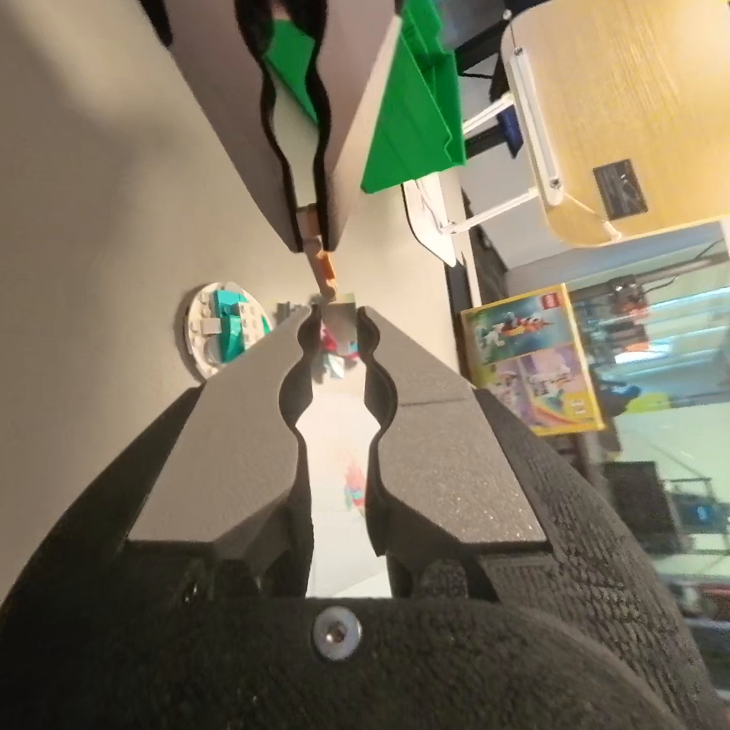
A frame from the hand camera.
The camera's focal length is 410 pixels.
Looking through the camera, the point at x=375, y=180 is about 41.2 centimetres away.
The estimated distance from the point at x=40, y=447 to the point at x=375, y=180 is 36.9 centimetres.
The camera sees the point at x=40, y=447 at a depth of 14.1 centimetres.
The image puts the point at x=425, y=371 at a depth of 10.3 centimetres.
The range from the camera to the point at x=187, y=6 is 10.0 centimetres.
